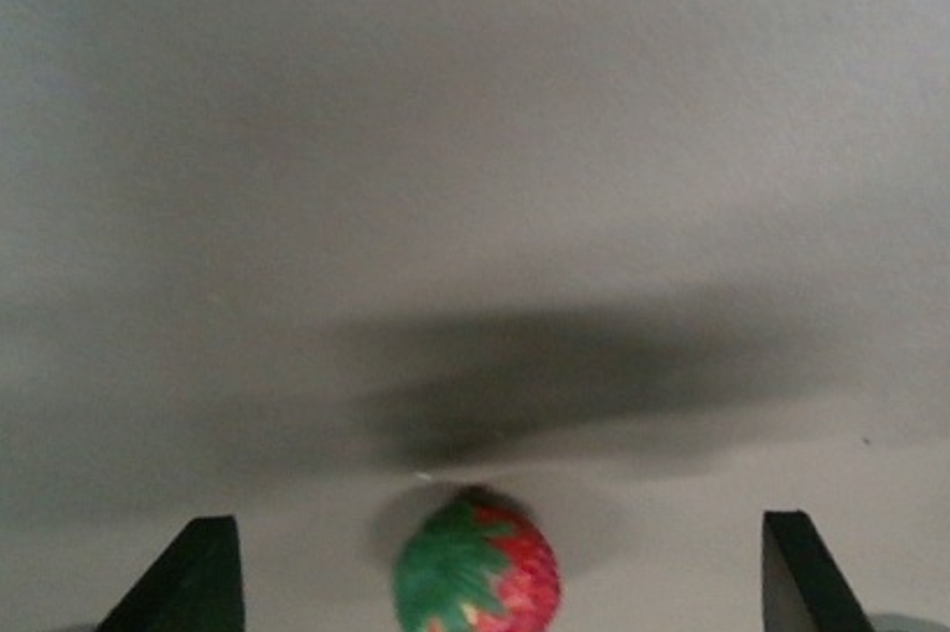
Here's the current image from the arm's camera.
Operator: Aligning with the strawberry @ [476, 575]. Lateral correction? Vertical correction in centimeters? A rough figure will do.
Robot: left 1 cm / down 1 cm
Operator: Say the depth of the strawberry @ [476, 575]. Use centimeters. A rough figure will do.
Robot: 17 cm
